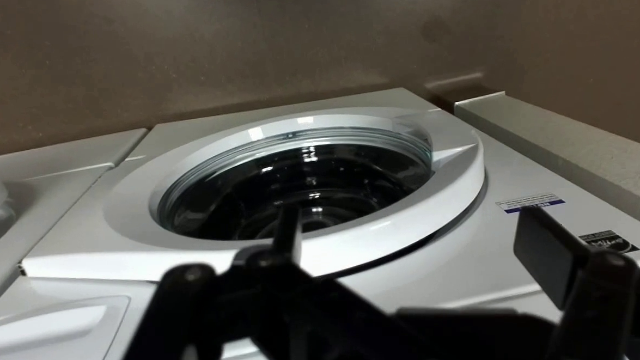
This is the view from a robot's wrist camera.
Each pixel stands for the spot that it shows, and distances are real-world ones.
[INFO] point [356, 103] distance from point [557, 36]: 611 mm
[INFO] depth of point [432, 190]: 443 mm
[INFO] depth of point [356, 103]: 1014 mm
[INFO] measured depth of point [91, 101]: 1043 mm
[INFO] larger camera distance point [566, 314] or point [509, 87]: Point [509, 87]
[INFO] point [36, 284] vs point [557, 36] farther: Point [557, 36]
